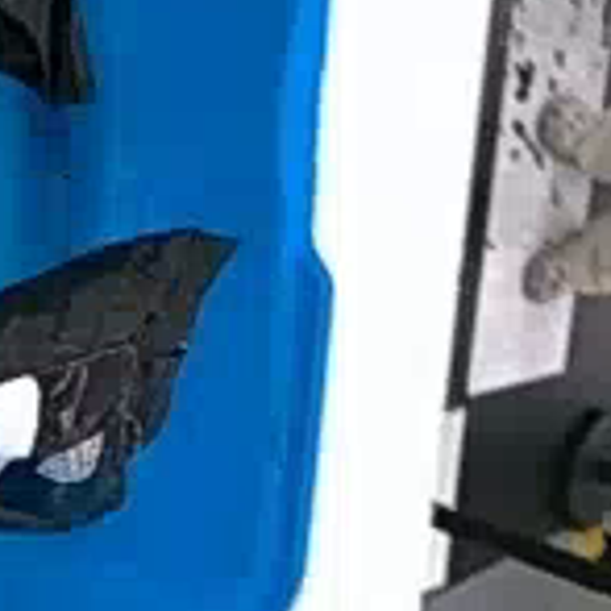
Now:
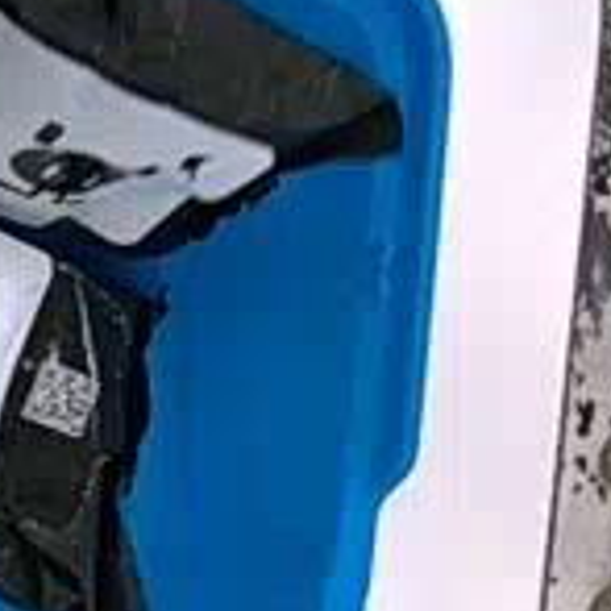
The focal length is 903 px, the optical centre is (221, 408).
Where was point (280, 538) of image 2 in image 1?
[245, 27]
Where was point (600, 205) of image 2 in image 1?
out of view
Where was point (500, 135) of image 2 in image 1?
out of view
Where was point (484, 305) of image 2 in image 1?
out of view
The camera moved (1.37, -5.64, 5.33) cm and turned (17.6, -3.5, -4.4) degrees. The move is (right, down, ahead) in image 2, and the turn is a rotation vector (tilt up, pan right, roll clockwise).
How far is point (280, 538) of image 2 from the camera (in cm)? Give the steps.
Match in image 1: (245, 27)
Lens distortion: small
With the camera's turn undone = (245, 27) rotated by (-17.6, 3.5, 4.4) degrees = (314, 328)
Disparity in y = 328 − 538 = -210 px
Pixels from centre = 328 − 408 = -80 px
Depth = (focal length × move down − pixels from centre × move ahead) ÷ disparity = (903 × (-5.64) − (-80) × 5.33) ÷ (-210) = (-5092.92 − (-426.4)) ÷ (-210) = -4666.52 ÷ (-210) = 22.2 cm
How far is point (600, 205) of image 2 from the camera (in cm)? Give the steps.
Match in image 1: out of view, so can't triangulate
Estimated depth ≈ 175.1 cm
